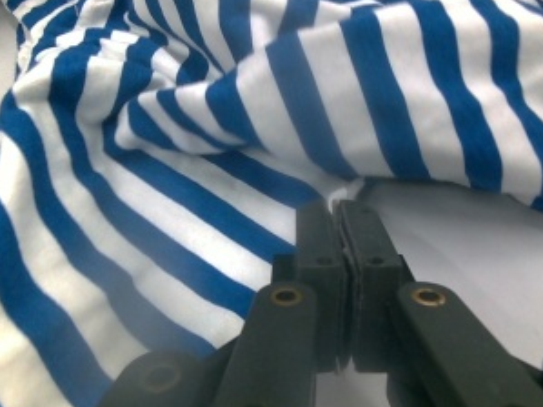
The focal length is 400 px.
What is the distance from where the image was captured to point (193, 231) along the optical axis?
0.335 feet

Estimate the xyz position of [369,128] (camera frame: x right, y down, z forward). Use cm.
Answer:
(2.3, -1.8, 9.3)

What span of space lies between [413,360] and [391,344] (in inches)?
0.55

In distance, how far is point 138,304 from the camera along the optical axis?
0.094 metres

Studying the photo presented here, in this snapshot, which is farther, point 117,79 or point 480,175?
point 117,79

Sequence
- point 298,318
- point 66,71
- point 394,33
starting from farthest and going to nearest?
point 66,71
point 394,33
point 298,318

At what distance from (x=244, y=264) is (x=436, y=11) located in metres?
0.073

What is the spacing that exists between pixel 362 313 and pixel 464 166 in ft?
0.145

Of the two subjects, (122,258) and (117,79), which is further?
(117,79)

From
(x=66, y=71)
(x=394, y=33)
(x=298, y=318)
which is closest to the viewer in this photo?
(x=298, y=318)

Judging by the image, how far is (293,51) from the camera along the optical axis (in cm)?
9.2

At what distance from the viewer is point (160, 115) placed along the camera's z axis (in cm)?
12.0

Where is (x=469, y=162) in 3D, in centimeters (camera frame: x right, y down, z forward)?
(4.6, -1.0, 8.9)

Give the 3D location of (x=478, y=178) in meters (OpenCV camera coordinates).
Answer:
(0.054, -0.006, 0.100)

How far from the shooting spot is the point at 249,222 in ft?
0.341

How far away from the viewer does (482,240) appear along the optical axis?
0.372 feet

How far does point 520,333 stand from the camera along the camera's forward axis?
99 mm

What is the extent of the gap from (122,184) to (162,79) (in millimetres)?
47

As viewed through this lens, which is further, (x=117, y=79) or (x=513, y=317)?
(x=117, y=79)

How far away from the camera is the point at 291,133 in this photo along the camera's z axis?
0.100m

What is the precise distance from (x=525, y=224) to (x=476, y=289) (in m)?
0.028

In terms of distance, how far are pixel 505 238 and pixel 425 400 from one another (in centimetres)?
7.3

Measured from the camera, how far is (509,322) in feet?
0.330
